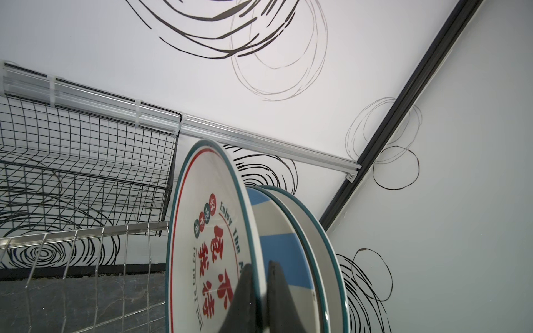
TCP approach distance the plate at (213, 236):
0.057 m.
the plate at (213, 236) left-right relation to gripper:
Left.
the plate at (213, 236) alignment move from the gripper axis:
0.039 m left and 0.036 m down.
